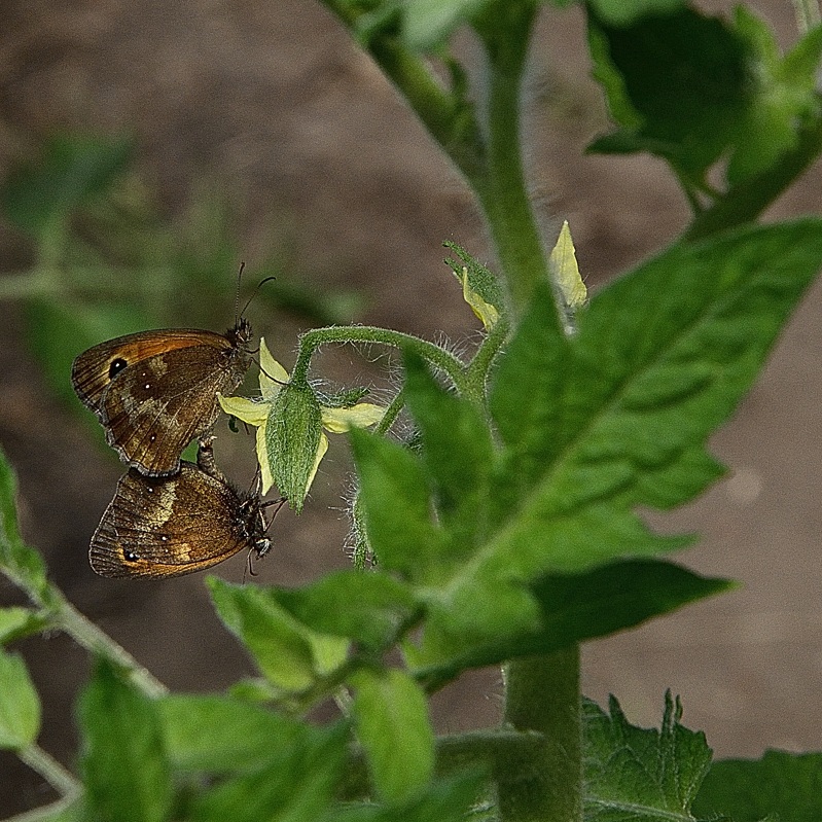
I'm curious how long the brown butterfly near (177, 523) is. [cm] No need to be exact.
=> 3 centimeters, roughly.
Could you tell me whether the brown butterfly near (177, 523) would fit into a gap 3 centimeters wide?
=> yes
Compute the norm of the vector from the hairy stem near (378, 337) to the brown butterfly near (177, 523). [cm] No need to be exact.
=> I'd say 4 centimeters.
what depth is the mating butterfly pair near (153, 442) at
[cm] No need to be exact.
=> Roughly 25 centimeters from the viewpoint.
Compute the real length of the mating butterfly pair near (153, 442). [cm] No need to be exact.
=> It's about 3 centimeters long.
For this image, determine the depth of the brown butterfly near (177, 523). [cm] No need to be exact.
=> Approximately 25 centimeters.
